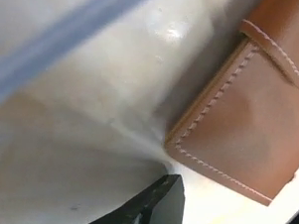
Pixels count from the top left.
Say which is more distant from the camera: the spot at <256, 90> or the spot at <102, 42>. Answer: The spot at <256, 90>.
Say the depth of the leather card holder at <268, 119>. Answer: 14.1 cm.
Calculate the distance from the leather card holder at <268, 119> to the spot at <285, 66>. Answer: 2.3 cm.
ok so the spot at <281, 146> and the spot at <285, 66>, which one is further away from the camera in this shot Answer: The spot at <281, 146>.
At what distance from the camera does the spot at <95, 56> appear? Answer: 11.0 cm.
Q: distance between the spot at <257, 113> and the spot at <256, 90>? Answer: 0.9 cm.
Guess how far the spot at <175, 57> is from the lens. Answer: 12.4 cm.
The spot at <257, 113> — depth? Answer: 13.6 cm.
